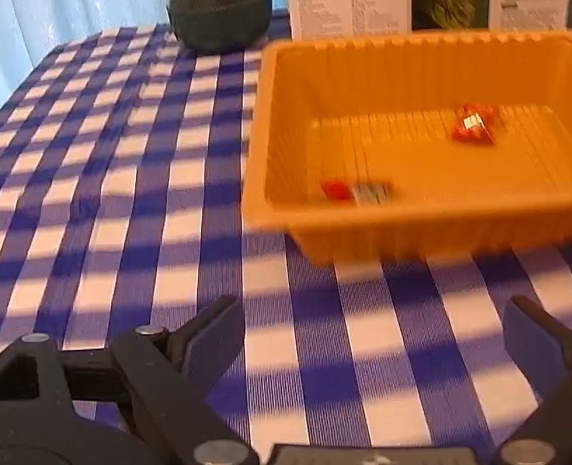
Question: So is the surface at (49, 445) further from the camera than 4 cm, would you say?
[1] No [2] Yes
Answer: [2]

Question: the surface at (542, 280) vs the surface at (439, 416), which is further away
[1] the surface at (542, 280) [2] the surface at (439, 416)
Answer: [1]

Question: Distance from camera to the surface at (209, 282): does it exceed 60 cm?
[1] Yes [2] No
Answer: [2]

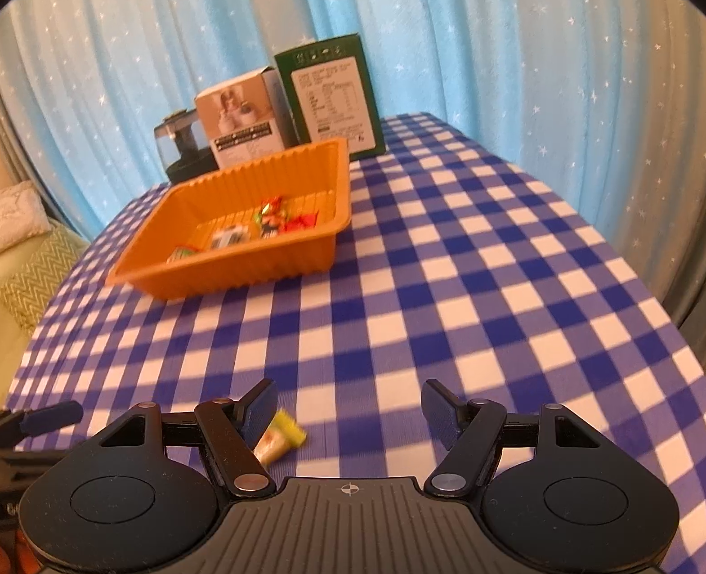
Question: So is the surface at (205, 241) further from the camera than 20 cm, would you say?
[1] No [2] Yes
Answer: [2]

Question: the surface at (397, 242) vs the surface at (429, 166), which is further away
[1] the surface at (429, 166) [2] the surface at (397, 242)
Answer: [1]

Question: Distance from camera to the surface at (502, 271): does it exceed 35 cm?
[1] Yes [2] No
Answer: [2]

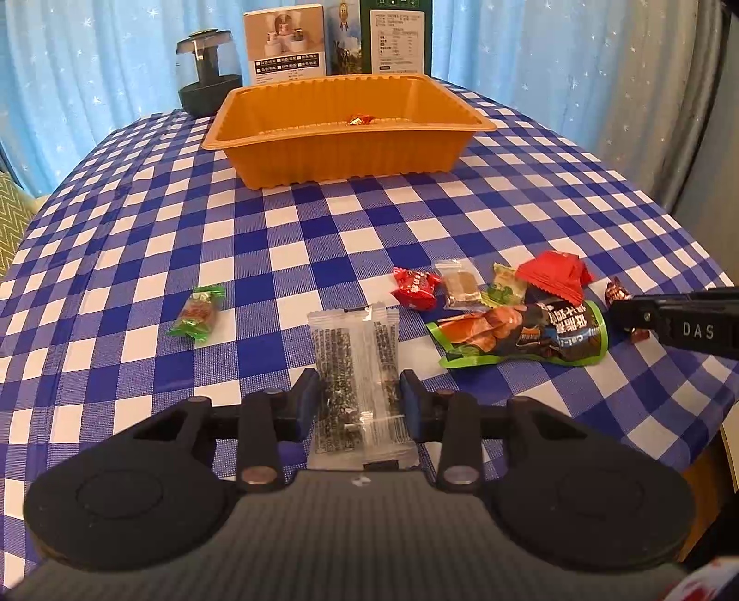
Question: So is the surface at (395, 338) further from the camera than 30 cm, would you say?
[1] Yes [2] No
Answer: [2]

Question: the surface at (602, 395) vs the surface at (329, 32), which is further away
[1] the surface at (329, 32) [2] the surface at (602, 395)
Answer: [1]

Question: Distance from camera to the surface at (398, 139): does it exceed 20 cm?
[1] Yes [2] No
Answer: [1]

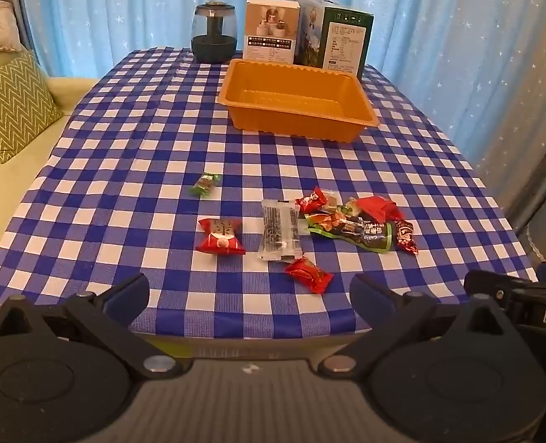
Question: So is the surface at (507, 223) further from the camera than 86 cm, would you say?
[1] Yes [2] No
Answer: [2]

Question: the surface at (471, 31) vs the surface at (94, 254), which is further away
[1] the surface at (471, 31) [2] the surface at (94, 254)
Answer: [1]

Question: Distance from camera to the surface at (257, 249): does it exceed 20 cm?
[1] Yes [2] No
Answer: [1]

